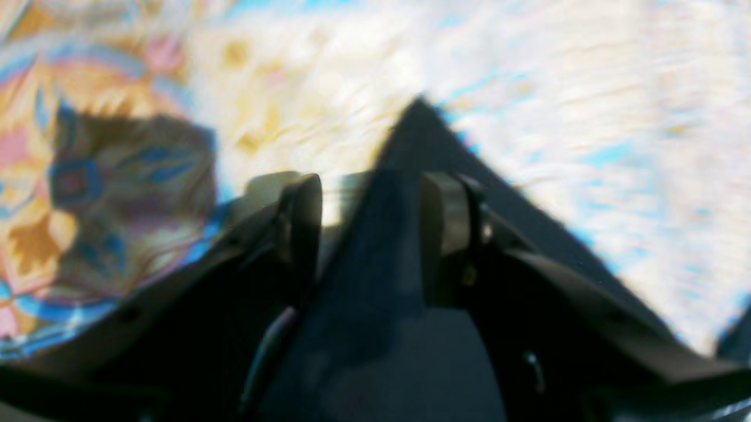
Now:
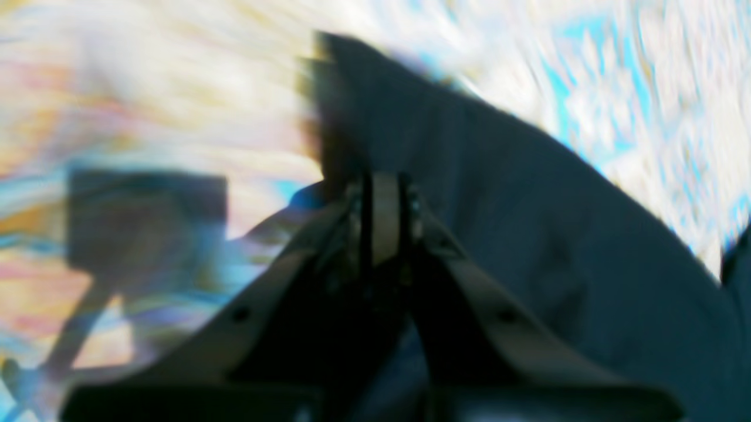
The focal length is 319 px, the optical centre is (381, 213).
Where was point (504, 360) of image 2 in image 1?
on the gripper
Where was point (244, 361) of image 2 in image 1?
on the gripper
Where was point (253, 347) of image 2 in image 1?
on the gripper
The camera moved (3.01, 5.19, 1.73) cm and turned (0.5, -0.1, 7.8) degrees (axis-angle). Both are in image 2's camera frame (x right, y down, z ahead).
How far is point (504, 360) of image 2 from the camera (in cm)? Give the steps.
Match in image 1: it moves with the camera, so can't triangulate
Depth by eye ≈ 5.5 cm
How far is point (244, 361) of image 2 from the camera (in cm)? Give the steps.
Match in image 1: it moves with the camera, so can't triangulate
Depth by eye ≈ 5.3 cm
